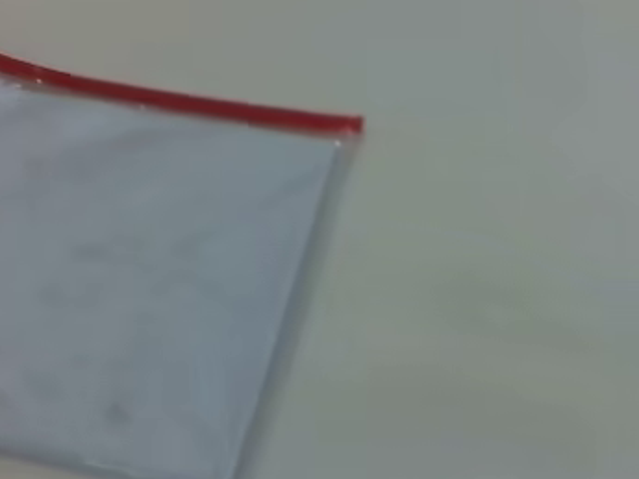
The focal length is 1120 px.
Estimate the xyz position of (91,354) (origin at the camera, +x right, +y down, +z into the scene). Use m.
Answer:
(-0.113, 0.057, 0.560)

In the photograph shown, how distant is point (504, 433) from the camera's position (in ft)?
1.71

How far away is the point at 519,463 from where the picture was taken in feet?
1.68

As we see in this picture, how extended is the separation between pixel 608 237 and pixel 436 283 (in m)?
0.09

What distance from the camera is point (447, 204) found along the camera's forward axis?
595 millimetres

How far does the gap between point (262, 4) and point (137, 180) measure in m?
0.14

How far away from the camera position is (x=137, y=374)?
1.808 ft

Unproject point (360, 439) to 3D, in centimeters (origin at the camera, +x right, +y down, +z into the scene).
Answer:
(1.9, 9.4, 52.4)

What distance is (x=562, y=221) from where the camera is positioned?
0.58 metres

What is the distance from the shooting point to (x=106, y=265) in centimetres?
59.0

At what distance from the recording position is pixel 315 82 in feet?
2.13

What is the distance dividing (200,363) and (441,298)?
124mm

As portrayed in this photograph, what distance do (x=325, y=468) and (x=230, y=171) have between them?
18.4 centimetres

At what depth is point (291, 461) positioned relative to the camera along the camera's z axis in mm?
520

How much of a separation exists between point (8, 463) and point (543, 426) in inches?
9.91

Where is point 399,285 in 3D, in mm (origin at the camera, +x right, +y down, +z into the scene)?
(40, 23, 568)

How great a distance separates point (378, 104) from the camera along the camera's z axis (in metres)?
0.64

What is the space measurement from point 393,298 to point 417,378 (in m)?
0.05
